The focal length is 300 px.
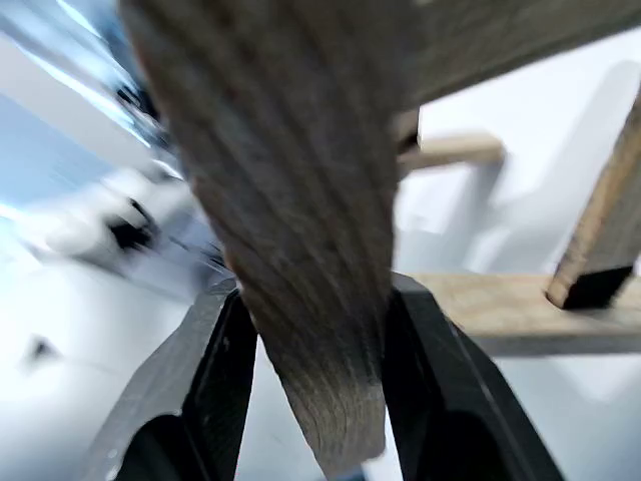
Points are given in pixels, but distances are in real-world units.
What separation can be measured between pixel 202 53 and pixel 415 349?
61mm

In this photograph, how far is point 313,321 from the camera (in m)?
0.068

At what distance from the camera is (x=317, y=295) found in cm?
6.4

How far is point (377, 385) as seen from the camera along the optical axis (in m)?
0.085

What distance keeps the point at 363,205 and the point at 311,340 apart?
3.4 cm

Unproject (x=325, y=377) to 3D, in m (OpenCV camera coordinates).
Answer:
(0.002, 0.031, 0.079)

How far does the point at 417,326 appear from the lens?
0.063 metres

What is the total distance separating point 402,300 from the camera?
0.069 meters

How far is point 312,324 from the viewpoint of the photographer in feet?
0.224

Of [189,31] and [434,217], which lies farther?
[434,217]

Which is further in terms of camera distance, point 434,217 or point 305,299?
point 434,217

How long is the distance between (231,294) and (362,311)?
0.103 feet

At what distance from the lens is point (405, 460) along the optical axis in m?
0.067

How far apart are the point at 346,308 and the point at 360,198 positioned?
0.080 feet

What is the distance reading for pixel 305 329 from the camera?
6.9cm

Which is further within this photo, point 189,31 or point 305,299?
point 305,299

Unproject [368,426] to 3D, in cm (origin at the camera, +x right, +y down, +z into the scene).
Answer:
(1.6, 5.5, 9.9)

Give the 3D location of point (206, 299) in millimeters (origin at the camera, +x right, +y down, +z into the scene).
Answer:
(-27, 10, 73)

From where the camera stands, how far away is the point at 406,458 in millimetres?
66

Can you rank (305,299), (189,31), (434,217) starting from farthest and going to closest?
1. (434,217)
2. (305,299)
3. (189,31)

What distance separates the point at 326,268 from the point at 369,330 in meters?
0.021

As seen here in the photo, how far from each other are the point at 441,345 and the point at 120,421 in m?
0.062

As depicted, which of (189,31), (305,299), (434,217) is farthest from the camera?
(434,217)
